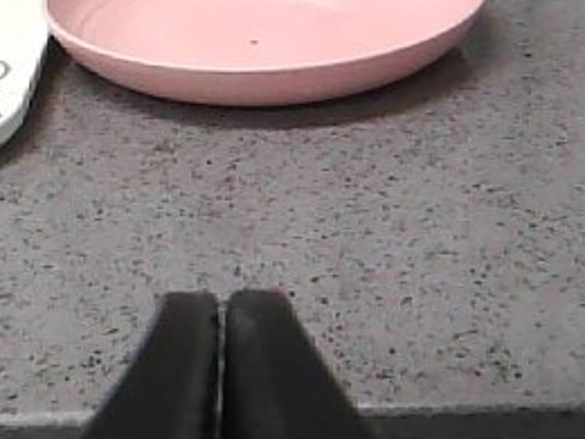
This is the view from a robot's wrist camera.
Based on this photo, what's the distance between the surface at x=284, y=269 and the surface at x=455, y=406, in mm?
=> approx 75mm
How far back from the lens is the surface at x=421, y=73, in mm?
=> 466mm or so.
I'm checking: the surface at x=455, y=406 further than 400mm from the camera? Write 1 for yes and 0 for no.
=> 0
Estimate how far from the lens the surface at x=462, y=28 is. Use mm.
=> Looks like 445mm.
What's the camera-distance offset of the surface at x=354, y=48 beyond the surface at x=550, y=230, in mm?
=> Close to 115mm.
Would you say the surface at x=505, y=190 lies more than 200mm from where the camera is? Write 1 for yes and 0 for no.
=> 1
